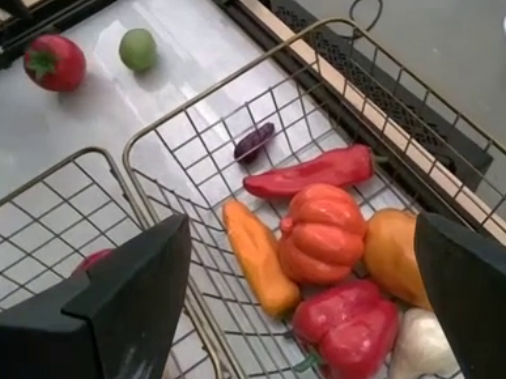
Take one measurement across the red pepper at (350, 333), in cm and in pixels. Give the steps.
Physical size ≈ 6.9 cm
Opposite edges: (297, 308), (387, 351)
Apparent size = √((387 - 297)² + (351 - 308)²) = 100 px
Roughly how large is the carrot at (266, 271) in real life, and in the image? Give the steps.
Physical size ≈ 11.6 cm
Opposite edges: (231, 200), (286, 311)
Apparent size = √((286 - 231)² + (311 - 200)²) = 124 px
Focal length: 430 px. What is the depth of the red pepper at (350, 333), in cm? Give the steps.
Distance from the camera = focal length × physical size / apparent size = 430 × 6.9 / 100 = 29.7 cm
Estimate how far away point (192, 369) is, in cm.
36.5
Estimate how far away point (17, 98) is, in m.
0.581
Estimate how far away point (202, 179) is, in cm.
46.0
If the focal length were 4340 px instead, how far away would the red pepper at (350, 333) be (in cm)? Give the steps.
Distance from the camera = focal length × physical size / apparent size = 4340 × 6.9 / 100 = 299.5 cm
